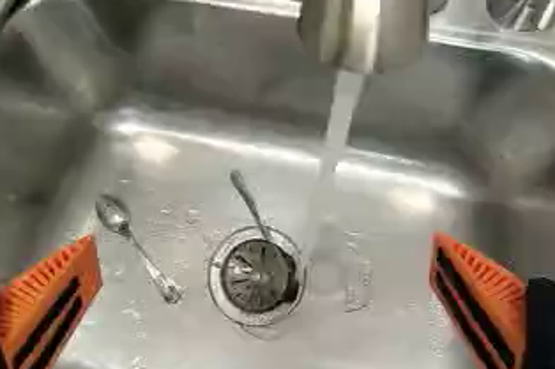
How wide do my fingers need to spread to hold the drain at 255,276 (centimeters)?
10.6 centimeters.
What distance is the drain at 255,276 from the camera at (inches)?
19.7 inches.
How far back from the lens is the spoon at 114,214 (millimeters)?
512 millimeters.
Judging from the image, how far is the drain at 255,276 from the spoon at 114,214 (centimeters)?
18.7 centimeters.
